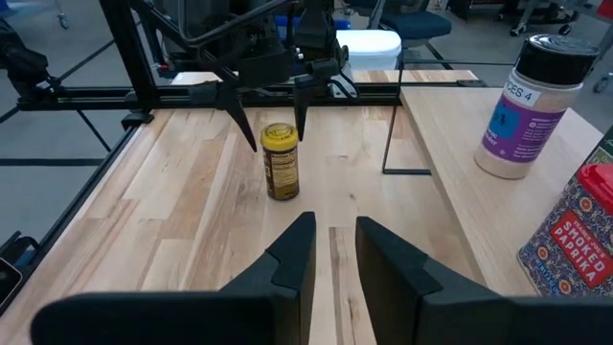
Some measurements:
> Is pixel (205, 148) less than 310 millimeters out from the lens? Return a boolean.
false
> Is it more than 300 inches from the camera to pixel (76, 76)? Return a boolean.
false
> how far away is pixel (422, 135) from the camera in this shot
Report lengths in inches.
13.0 inches
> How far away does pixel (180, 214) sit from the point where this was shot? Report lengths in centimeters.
44.4 centimeters
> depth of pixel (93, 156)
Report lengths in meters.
1.899 meters
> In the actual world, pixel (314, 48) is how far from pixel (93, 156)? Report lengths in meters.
1.995 meters
